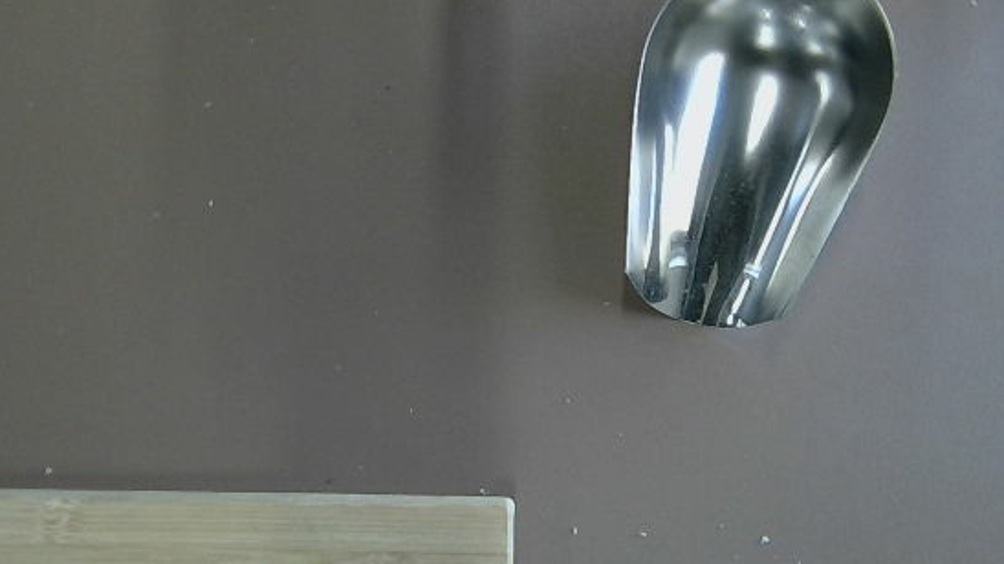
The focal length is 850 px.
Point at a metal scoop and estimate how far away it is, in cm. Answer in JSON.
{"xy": [768, 68], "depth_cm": 33.1}
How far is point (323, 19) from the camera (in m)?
0.36
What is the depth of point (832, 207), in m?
0.33
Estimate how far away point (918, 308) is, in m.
0.36
